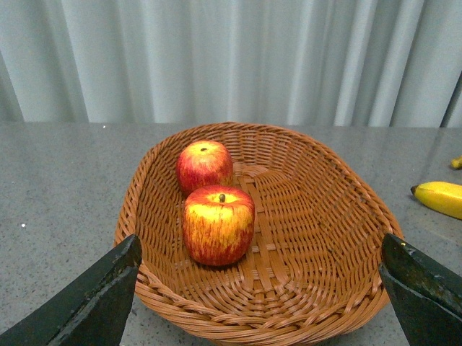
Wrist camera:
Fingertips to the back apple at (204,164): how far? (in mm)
I estimate 236 millimeters.

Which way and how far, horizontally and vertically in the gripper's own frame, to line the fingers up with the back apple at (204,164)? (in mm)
It's 38 millimeters left and 84 millimeters down.

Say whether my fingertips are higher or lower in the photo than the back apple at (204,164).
The fingertips are lower in the photo.

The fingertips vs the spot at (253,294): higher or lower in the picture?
In the picture, the fingertips appear higher than the spot at (253,294).

